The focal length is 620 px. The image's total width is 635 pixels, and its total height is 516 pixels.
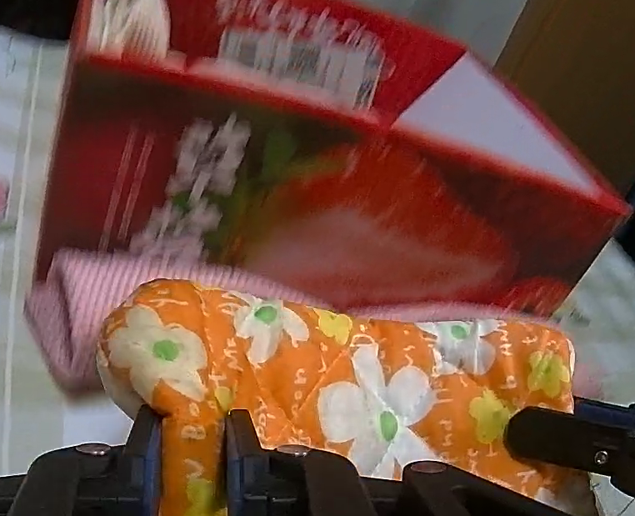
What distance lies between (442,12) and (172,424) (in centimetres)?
123.1

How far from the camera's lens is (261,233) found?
27.7cm

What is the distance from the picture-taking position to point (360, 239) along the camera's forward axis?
293 millimetres

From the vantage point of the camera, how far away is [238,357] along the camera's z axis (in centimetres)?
16.1

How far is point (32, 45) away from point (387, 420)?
0.454 m

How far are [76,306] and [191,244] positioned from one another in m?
0.061

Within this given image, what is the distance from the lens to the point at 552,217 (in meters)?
0.316

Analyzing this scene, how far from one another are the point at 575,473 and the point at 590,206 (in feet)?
0.518

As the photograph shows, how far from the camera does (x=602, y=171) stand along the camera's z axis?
92.3cm

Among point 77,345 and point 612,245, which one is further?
point 612,245

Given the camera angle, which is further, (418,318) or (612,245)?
(612,245)

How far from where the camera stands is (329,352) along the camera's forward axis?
18.1cm

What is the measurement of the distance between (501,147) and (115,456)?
1.240 ft

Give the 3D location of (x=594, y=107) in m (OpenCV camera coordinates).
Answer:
(0.426, -0.222, 0.859)

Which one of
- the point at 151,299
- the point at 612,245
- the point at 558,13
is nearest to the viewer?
the point at 151,299

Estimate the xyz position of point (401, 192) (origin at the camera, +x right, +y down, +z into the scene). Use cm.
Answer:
(3.8, -2.9, 28.0)

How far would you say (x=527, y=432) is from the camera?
8.37 inches

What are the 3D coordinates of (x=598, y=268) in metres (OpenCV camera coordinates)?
(0.288, 0.009, 0.588)

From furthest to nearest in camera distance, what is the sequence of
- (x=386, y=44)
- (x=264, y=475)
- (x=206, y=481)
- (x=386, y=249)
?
1. (x=386, y=44)
2. (x=386, y=249)
3. (x=206, y=481)
4. (x=264, y=475)

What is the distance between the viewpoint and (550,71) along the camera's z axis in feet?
2.720

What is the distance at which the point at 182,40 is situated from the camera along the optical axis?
42.6cm

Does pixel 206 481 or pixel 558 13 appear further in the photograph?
pixel 558 13

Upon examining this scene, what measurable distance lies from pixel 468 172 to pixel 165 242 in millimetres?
142
